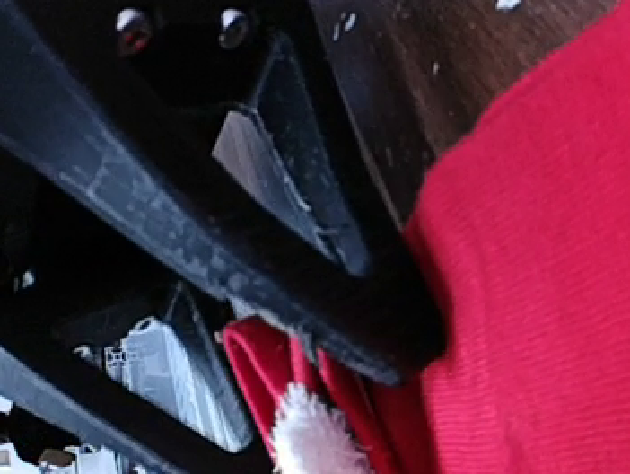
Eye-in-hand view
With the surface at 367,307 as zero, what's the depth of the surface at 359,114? 0.040 m
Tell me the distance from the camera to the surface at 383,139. 0.110 m
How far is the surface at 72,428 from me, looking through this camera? 0.112 m
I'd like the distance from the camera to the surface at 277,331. 0.097 m
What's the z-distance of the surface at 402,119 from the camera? 0.103 m
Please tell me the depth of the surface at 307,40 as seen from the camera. 0.107 m
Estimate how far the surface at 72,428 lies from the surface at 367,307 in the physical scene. 0.070 m
